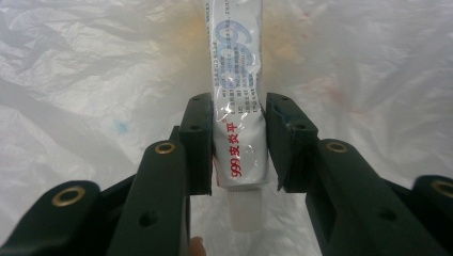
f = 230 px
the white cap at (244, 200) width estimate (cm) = 1.3
